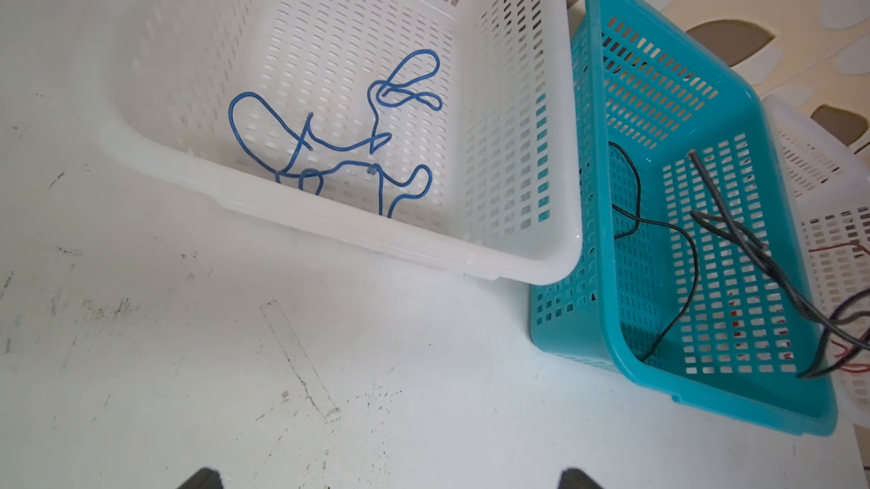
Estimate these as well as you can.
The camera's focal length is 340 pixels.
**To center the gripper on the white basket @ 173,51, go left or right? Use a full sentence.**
Relative to my fingers, the white basket @ 173,51 is on my left.

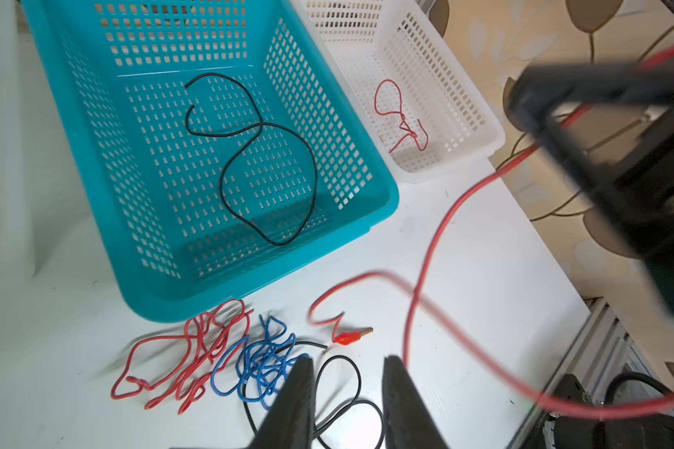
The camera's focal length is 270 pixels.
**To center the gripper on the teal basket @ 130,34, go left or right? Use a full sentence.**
Relative to my fingers, the teal basket @ 130,34 is on my left.

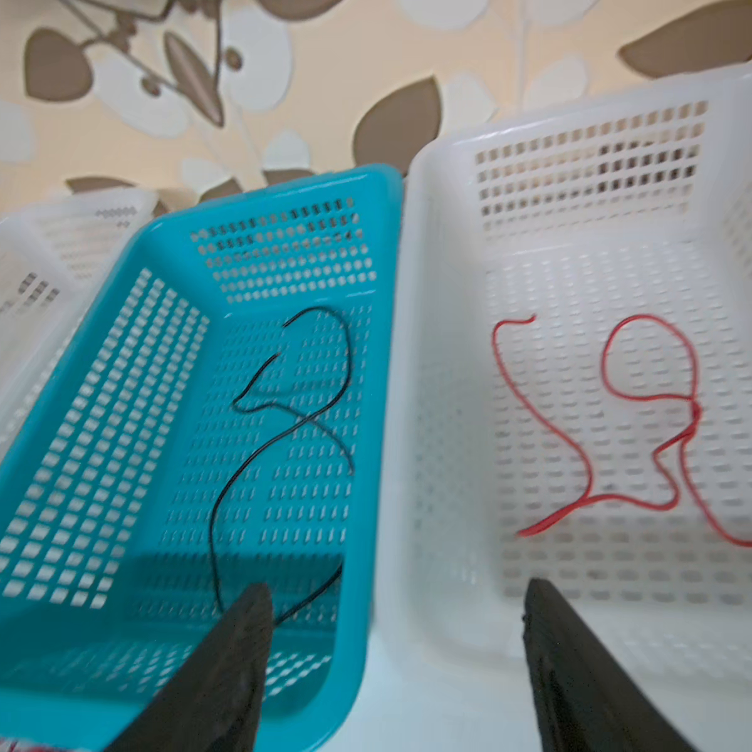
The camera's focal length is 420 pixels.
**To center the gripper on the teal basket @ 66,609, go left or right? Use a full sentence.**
Relative to my fingers, the teal basket @ 66,609 is on my left.

